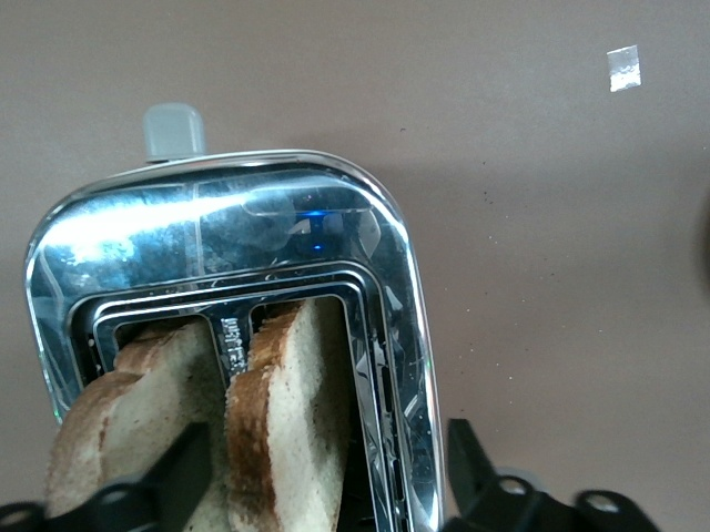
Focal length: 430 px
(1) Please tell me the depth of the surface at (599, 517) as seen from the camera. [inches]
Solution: 3.7 inches
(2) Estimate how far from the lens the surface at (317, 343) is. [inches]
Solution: 7.1 inches
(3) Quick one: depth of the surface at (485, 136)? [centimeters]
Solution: 33.2 centimeters
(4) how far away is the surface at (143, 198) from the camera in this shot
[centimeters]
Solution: 15.1 centimeters
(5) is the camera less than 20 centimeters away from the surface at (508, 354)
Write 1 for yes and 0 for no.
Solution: 0
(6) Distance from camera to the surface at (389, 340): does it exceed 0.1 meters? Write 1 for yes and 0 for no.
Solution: 1
